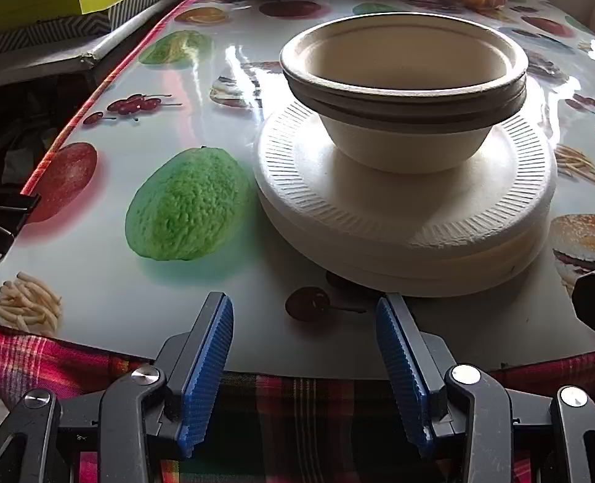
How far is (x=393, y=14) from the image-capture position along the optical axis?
0.211 m

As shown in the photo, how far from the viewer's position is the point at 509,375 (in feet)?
0.462

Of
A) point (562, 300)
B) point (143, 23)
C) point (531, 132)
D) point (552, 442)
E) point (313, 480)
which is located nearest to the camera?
point (552, 442)

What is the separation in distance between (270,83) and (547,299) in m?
0.256

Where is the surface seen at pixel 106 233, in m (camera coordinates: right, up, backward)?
(-0.108, 0.003, -0.195)

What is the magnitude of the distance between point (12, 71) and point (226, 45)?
0.342 meters

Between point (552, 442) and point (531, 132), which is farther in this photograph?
point (531, 132)

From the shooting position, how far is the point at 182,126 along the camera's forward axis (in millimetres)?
257

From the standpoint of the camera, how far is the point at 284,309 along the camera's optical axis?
166mm

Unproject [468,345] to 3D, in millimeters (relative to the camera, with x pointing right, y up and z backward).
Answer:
(74, -47, -151)

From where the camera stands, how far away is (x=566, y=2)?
0.615 m

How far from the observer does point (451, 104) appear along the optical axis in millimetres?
132

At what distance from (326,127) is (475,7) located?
0.517m

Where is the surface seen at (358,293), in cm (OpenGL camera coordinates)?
(2.8, -2.4, -16.9)

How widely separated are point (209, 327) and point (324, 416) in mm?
74

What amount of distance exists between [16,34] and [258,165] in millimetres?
577

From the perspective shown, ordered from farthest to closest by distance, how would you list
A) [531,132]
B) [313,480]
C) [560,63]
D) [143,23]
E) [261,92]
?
[143,23]
[560,63]
[261,92]
[531,132]
[313,480]

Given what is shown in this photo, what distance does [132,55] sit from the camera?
0.351m

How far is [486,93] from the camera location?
12.9 cm

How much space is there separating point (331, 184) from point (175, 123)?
13.8 cm

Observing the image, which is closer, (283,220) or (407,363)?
(407,363)

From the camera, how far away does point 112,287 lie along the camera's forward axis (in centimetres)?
17.3

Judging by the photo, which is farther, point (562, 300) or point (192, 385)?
point (562, 300)
